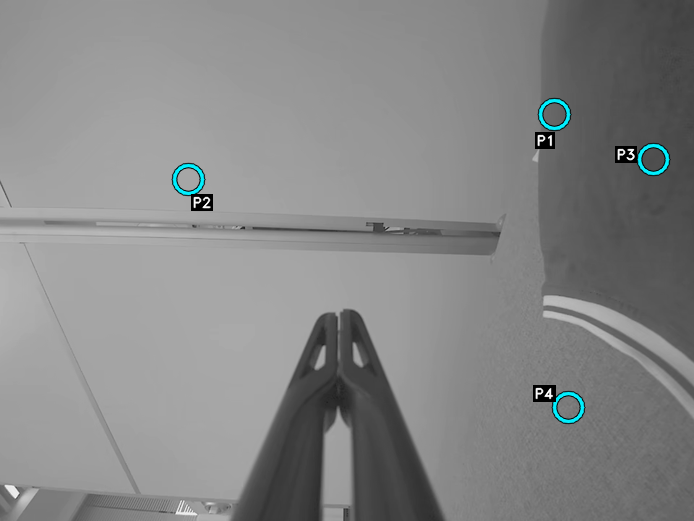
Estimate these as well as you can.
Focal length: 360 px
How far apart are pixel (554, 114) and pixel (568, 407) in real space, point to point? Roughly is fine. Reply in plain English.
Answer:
The direct distance between pixel (554, 114) and pixel (568, 407) works out to 19 cm.
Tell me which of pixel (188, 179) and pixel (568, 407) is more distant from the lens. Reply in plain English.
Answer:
Of pixel (188, 179) and pixel (568, 407), the one with the larger depth is pixel (188, 179).
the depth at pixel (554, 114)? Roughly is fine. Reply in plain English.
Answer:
Pixel (554, 114) has a depth from the camera of 18 cm.
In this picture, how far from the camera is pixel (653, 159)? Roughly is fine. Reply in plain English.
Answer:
The estimated depth of pixel (653, 159) from the camera is 13 cm.
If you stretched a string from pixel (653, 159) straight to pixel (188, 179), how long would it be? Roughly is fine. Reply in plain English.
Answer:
The straight-line distance between pixel (653, 159) and pixel (188, 179) is 72 cm.
